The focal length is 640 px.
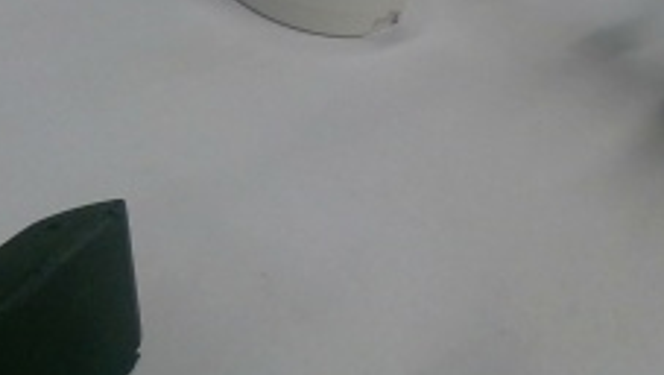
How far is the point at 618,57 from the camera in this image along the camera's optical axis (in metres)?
0.374

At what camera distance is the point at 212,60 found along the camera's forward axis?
0.893 ft

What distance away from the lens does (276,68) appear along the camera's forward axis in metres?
0.278

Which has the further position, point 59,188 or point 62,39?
point 62,39

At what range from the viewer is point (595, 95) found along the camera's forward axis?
1.088 ft

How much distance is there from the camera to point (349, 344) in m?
0.187

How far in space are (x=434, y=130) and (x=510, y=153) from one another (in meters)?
0.036

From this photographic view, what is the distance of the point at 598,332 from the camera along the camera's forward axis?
211 millimetres

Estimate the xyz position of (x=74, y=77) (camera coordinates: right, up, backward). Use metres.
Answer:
(-0.095, 0.041, -0.244)

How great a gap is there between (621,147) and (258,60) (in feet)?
0.586

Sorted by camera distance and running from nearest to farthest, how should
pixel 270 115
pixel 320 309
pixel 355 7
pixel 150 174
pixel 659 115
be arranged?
pixel 320 309 < pixel 150 174 < pixel 270 115 < pixel 355 7 < pixel 659 115

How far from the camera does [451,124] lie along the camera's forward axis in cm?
28.0

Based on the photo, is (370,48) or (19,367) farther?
(370,48)

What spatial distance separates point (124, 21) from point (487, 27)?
197 mm

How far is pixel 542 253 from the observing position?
0.233 meters

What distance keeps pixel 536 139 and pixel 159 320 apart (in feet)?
0.620

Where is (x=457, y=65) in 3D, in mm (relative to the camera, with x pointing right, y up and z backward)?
(64, 62, -318)

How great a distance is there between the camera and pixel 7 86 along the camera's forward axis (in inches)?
9.13

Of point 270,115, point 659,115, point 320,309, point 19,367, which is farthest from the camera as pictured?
point 659,115

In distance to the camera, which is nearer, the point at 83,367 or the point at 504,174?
the point at 83,367

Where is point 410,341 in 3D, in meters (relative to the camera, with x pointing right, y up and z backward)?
(0.024, -0.046, -0.192)

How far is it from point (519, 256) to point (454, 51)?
13.9cm

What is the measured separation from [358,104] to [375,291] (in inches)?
3.91
